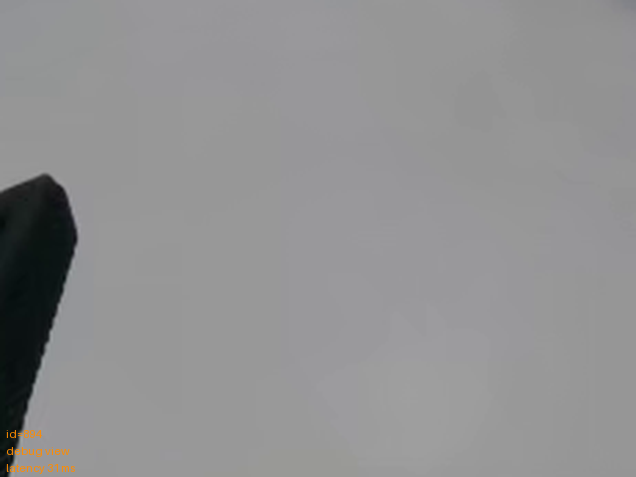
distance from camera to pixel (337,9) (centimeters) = 43
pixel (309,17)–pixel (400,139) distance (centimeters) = 10
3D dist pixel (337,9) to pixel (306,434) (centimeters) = 24
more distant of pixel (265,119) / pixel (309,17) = pixel (309,17)
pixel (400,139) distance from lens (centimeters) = 36
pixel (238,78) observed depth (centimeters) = 38
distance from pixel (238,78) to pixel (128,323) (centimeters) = 14
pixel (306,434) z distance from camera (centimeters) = 26
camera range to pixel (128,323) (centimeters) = 28
